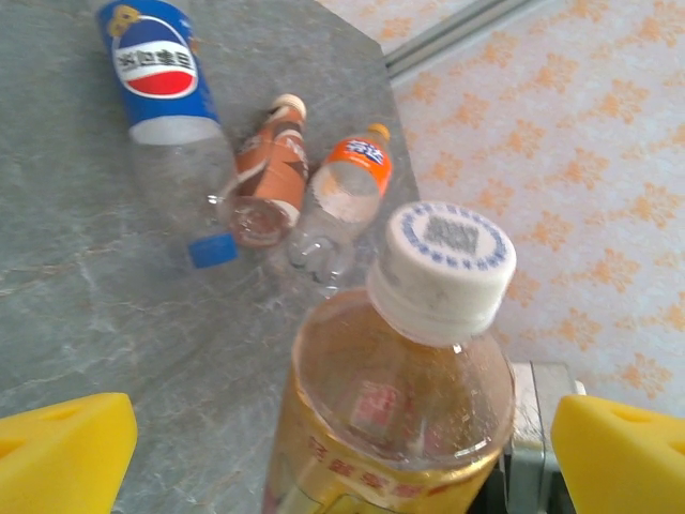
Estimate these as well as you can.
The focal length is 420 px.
1. Am I to the right of the blue-labelled bottle at pixel <162, 80>, meaning I should slide left? (yes/no)
Yes.
2. What lateral correction lines the TCP up with the brown-labelled bottle at pixel <269, 177>?
Left by 2.1 in.
3. From the jaws, how far left or right is the gold-labelled bottle at pixel <396, 407>?
Right by 0.5 in.
4. In the approach direction, what's the distance between the fingertips and the brown-labelled bottle at pixel <269, 177>?
About 8.9 in.
5. So if I just push forward from here, do I pass within 2 in of the orange-labelled bottle at pixel <348, 187>? (yes/no)
Yes.
6. How far is the orange-labelled bottle at pixel <348, 187> in front of your fingers, counting only the direction they point?
About 11.7 in.
